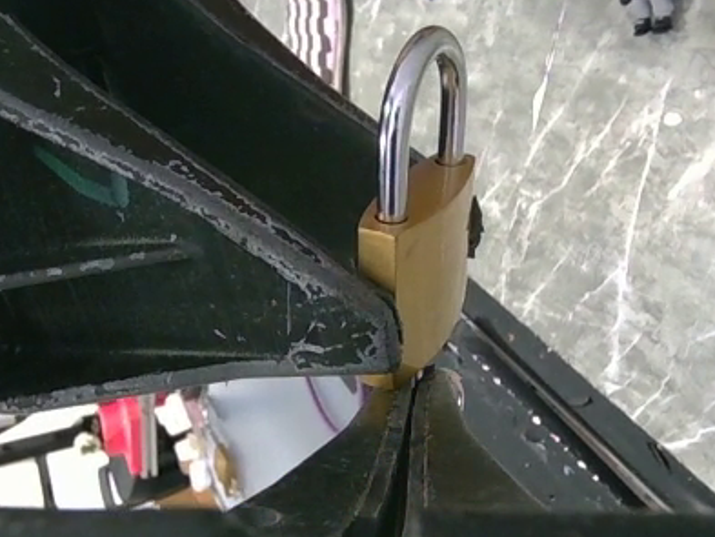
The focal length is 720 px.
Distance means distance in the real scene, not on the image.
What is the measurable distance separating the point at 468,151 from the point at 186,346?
322mm

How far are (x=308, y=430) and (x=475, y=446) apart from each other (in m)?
0.620

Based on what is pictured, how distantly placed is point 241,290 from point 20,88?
4.2 cm

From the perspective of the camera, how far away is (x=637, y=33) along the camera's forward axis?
29.0 centimetres

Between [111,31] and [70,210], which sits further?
[111,31]

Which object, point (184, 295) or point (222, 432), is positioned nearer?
point (184, 295)

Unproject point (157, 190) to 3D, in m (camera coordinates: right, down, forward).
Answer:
(-0.030, -0.012, 0.112)

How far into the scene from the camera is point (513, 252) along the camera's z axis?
393 millimetres

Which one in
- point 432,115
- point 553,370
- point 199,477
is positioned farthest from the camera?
point 199,477

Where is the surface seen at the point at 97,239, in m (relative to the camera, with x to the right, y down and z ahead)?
(-0.042, -0.005, 0.124)

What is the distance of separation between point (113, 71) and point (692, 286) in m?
0.234

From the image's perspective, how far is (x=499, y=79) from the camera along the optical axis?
39.3cm

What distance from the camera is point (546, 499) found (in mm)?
383

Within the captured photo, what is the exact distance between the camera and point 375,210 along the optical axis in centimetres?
11.7

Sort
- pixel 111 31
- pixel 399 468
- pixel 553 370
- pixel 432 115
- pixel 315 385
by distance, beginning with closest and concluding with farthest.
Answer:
pixel 399 468
pixel 111 31
pixel 553 370
pixel 432 115
pixel 315 385

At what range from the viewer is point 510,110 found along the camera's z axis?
386mm

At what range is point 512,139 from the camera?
0.387 metres

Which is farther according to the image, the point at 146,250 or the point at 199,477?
the point at 199,477

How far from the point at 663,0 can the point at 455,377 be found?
254mm

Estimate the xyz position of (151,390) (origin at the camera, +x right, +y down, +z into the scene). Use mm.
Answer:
(-35, 21, 129)

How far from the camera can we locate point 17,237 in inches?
5.08

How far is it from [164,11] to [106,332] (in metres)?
0.065

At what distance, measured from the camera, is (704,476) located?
286 millimetres
